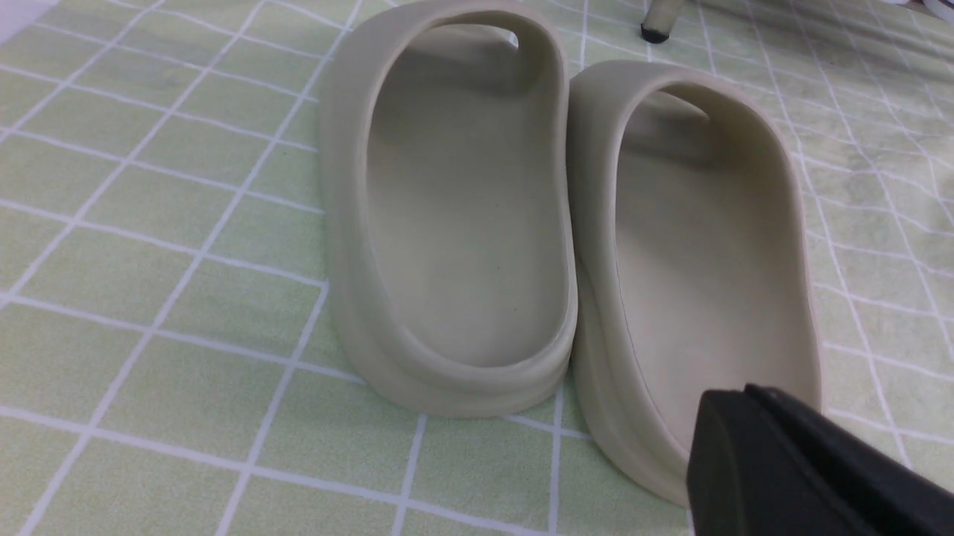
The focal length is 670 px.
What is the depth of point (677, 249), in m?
0.297
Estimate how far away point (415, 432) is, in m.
0.223
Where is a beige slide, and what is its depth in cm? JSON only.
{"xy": [700, 246], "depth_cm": 30.2}
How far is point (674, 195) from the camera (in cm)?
32.8
